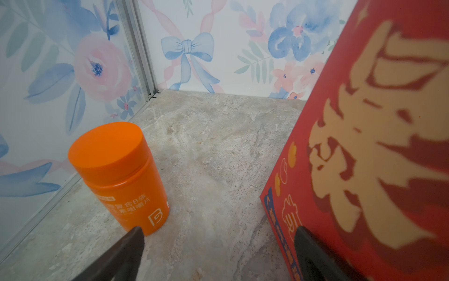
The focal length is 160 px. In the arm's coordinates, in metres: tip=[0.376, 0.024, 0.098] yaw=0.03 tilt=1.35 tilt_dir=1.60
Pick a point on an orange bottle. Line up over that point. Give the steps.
Orange bottle: at (110, 154)
Going straight down, the gripper lands at: (220, 276)
Offset right in the picture ≈ -0.078 m
Offset up in the picture ≈ 0.042 m
Picture right, in the arm's axes = (cos(yaw), sin(yaw)) = (cos(0.03), sin(0.03)) = (1.000, 0.030)
Picture up, in the arm's axes = (-sin(yaw), cos(yaw)) = (-0.030, 1.000)
Move = offset right × picture right + offset up × picture up = -0.078 × (1.000, 0.030) + 0.042 × (-0.030, 1.000) = (-0.079, 0.040) m
New position = tip + move = (0.376, 0.024) + (-0.079, 0.040) = (0.297, 0.064) m
Distance to move = √((-0.079)² + 0.040²) = 0.089 m
Lined up before the move (within 0.02 m)? 0.089 ≥ 0.02, so no
